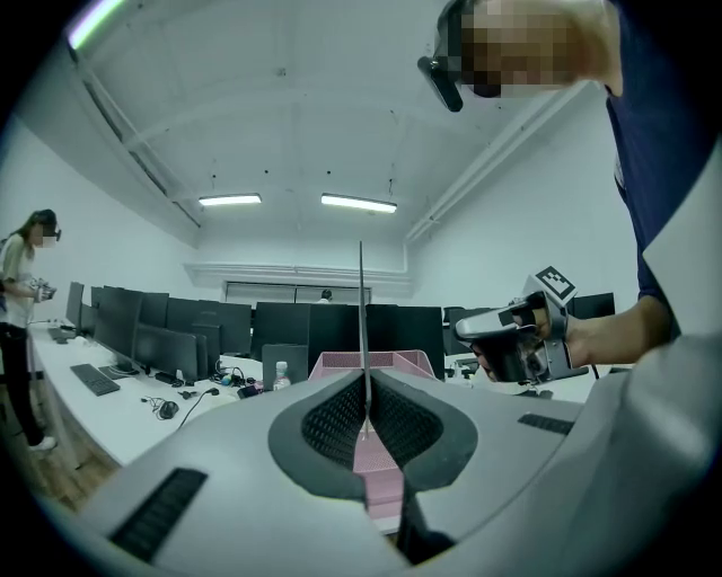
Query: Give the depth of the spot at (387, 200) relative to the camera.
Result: ~3.010 m
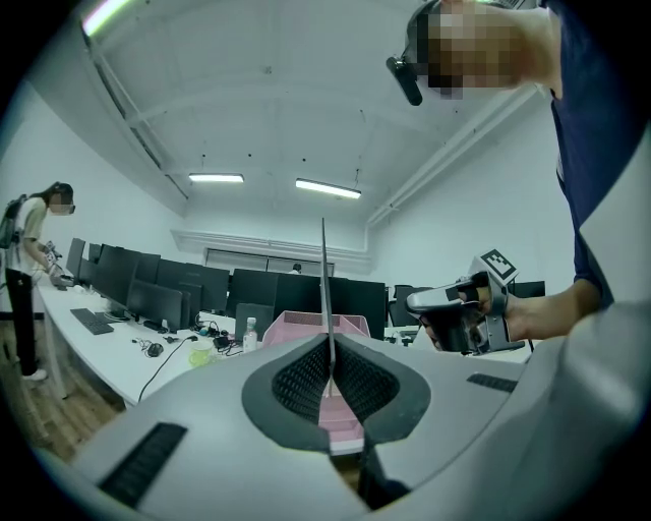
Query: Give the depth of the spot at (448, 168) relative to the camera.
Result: ~1.776 m
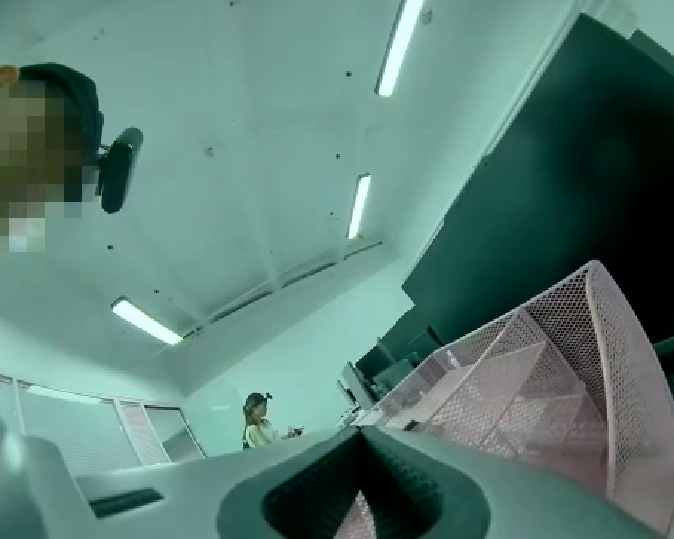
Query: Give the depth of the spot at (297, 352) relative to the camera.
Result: ~3.326 m
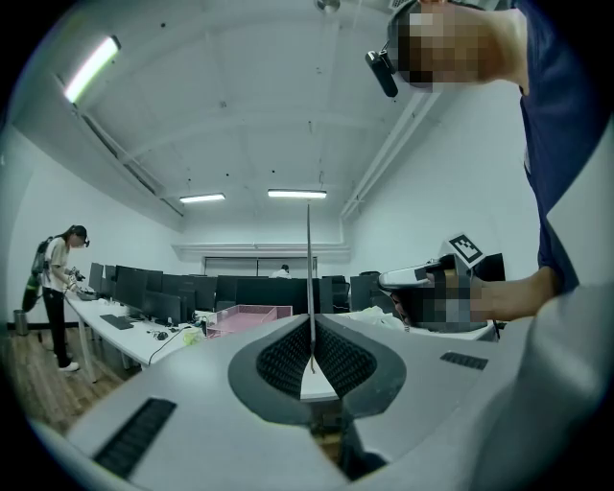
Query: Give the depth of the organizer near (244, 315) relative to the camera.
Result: ~0.698 m
